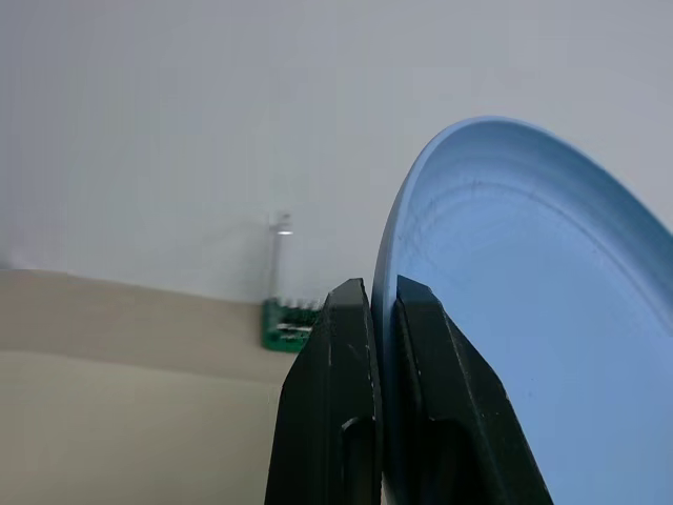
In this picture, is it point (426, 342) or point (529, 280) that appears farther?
point (529, 280)

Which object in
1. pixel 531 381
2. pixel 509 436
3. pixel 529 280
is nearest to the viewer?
pixel 509 436

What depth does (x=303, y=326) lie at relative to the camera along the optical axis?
0.568m

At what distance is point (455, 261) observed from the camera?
14.0 centimetres

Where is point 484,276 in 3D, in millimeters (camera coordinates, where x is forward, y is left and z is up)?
(146, -53, -7)

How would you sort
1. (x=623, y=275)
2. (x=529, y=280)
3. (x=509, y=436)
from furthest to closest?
(x=623, y=275), (x=529, y=280), (x=509, y=436)

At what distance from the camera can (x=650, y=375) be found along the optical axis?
6.98 inches

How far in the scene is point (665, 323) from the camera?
192 mm

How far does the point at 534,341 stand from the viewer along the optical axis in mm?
148

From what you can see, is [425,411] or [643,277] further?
[643,277]

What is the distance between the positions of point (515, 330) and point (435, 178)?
2.40 inches

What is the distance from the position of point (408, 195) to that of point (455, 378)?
2.10 inches

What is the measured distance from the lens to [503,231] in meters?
0.159

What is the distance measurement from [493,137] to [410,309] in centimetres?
10.6

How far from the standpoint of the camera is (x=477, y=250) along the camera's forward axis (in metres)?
0.148

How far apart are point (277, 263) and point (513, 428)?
1.857ft

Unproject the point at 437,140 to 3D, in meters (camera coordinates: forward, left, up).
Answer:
(0.137, -0.034, 0.038)

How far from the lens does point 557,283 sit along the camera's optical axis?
0.169m

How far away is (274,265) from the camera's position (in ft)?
2.017

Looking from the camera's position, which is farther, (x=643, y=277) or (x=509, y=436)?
(x=643, y=277)

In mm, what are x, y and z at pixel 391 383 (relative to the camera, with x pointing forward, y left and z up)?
(73, -10, -23)
